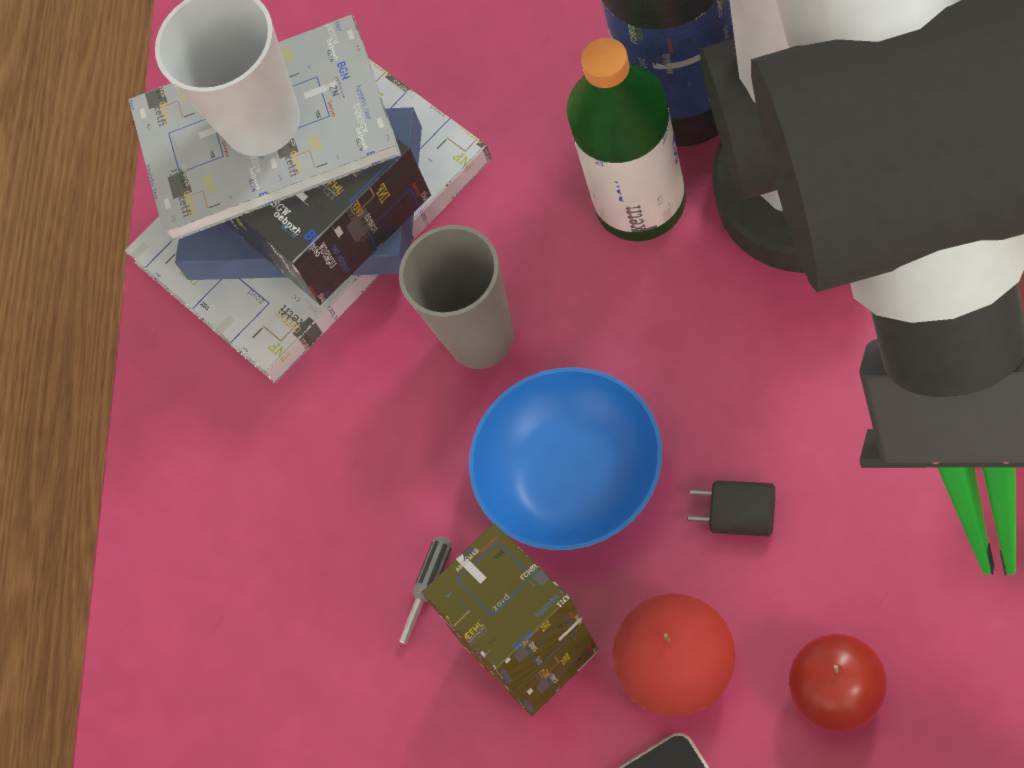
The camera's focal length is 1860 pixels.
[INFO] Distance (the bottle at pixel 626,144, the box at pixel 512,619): 0.33 m
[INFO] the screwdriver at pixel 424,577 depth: 1.28 m
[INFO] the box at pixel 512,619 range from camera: 1.14 m
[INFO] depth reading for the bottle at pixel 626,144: 1.25 m
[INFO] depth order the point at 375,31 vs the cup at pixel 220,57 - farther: the point at 375,31
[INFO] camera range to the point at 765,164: 1.22 m
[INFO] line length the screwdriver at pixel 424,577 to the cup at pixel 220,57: 0.38 m
